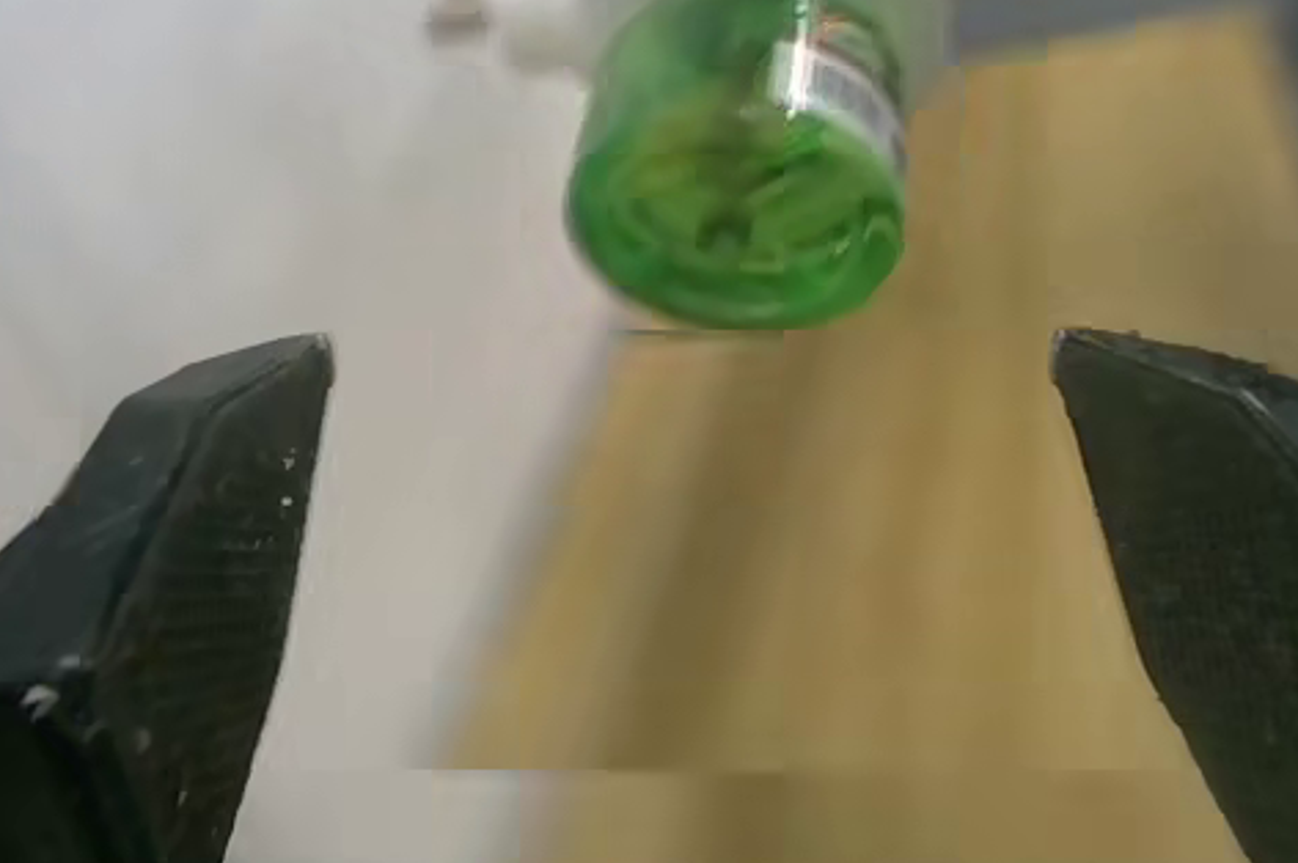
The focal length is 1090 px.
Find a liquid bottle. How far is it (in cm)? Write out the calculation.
Position in the image: (735, 171)
Edges: (578, 151), (900, 151)
Apparent span = 900 - 578 = 322 px
Real span ≈ 3.9 cm
Depth = focal length × real span / apparent span = 1090 × 3.9 / 322 = 13.2 cm
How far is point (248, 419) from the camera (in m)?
0.081
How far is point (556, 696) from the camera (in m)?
0.351
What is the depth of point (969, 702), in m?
0.285
